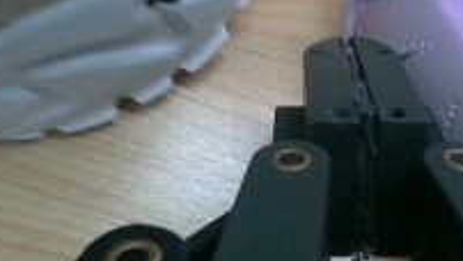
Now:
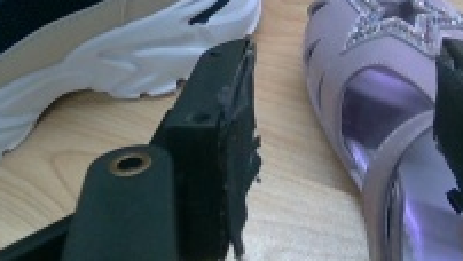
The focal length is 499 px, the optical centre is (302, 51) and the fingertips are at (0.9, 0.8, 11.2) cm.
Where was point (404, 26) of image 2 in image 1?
out of view
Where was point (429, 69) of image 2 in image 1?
out of view
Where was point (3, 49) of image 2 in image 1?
out of view
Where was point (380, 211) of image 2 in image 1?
out of view
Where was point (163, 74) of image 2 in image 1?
[94, 97]
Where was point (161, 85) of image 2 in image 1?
[88, 115]
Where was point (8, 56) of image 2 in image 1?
out of view
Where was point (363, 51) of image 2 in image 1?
out of view
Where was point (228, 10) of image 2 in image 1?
out of view
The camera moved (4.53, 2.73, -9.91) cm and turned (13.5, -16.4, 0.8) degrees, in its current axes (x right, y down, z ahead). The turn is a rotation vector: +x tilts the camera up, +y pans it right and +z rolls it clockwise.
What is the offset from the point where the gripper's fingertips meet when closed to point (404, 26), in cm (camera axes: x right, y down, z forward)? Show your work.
In image 1: out of view, so can't triangulate
Estimated depth ≈ 17.0 cm
Right of the camera = (x - centre x) · depth / focal length = (404 - 302) · 17.0 / 499 = 3.5 cm
Down from the camera = (y - centre y) · depth / focal length = (26 - 51) · 17.0 / 499 = -0.9 cm
From the fingertips = (right, down, depth) - fingertips = (3.5, -0.9, 17.0) - (0.9, 0.8, 11.2) = (2.6, -1.7, 5.8) cm
Between the fingers? no
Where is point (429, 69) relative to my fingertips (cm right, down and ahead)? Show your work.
In image 1: out of view, so can't triangulate
Estimated depth ≈ 15.3 cm
Right of the camera = (x - centre x) · depth / focal length = (429 - 302) · 15.3 / 499 = 3.9 cm
Down from the camera = (y - centre y) · depth / focal length = (69 - 51) · 15.3 / 499 = 0.6 cm
From the fingertips = (right, down, depth) - fingertips = (3.9, 0.6, 15.3) - (0.9, 0.8, 11.2) = (3.0, -0.2, 4.1) cm
Between the fingers? no
